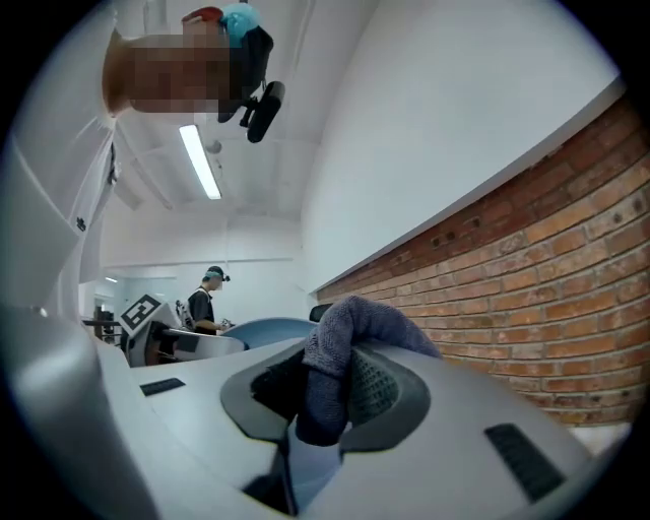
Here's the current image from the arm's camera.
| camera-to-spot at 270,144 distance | 1.7 metres |
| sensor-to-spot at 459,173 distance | 0.4 metres |
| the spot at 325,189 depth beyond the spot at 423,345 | 1.5 metres |
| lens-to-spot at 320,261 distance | 1.9 metres |
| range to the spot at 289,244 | 3.2 metres |
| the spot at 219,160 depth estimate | 1.8 metres |
